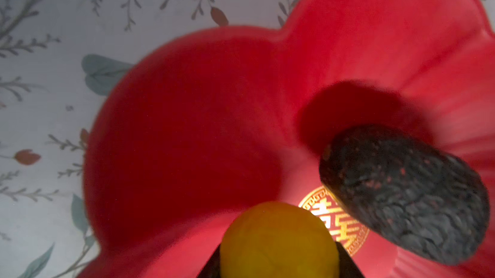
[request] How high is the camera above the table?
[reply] 0.118m
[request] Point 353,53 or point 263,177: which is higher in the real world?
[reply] point 353,53
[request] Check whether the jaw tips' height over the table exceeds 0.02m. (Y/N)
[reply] Y
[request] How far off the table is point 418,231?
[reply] 0.054m
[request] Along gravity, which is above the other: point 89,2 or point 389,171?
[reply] point 389,171
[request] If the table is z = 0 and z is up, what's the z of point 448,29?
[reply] 0.046m
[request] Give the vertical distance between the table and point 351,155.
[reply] 0.039m
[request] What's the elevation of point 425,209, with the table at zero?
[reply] 0.054m
